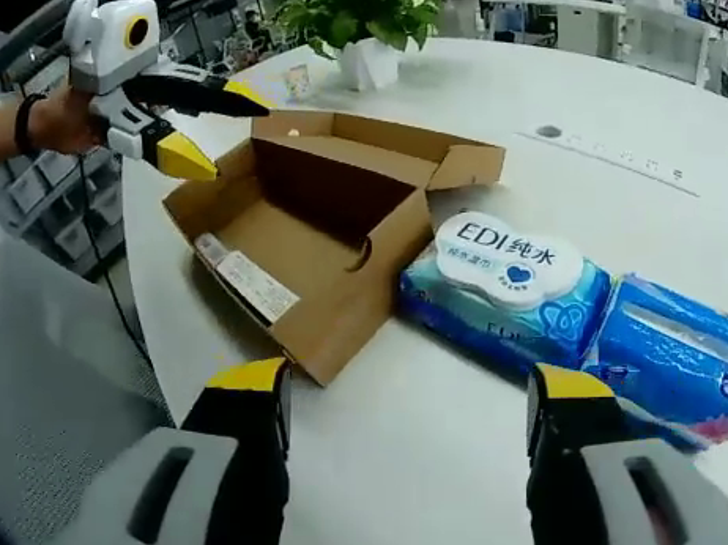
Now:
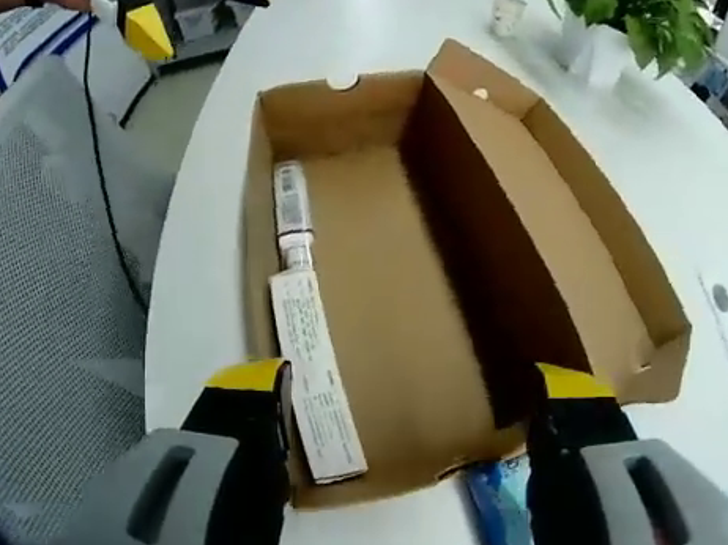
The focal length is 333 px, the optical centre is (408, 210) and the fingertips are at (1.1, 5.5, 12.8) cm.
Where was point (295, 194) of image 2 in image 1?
[213, 246]
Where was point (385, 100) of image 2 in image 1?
[238, 168]
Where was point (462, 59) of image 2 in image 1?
[270, 119]
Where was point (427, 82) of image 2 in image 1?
[256, 142]
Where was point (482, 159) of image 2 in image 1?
[318, 157]
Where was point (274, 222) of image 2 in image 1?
[208, 264]
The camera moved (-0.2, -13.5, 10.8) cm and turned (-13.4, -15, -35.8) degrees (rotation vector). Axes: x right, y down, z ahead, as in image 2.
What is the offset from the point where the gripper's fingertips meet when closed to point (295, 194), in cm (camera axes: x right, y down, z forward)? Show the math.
Match in image 1: (213, 246)
Lens distortion: too large to triangulate
Depth by eye ~ 25.8 cm
Right of the camera ~ -9.2 cm
Down from the camera ~ -1.3 cm
Offset = (right, down, depth) - fingertips = (-9.2, -1.3, 25.8) - (1.1, 5.5, 12.8) = (-10.3, -6.8, 13.0) cm
Would the fingertips close on that exact spot? no
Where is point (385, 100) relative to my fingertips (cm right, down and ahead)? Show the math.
Match in image 1: (238, 168)
Lens distortion: too large to triangulate
Depth by eye ~ 29.3 cm
Right of the camera ~ -2.1 cm
Down from the camera ~ -10.2 cm
Offset = (right, down, depth) - fingertips = (-2.1, -10.2, 29.3) - (1.1, 5.5, 12.8) = (-3.2, -15.7, 16.5) cm
Would the fingertips close on that exact spot? no
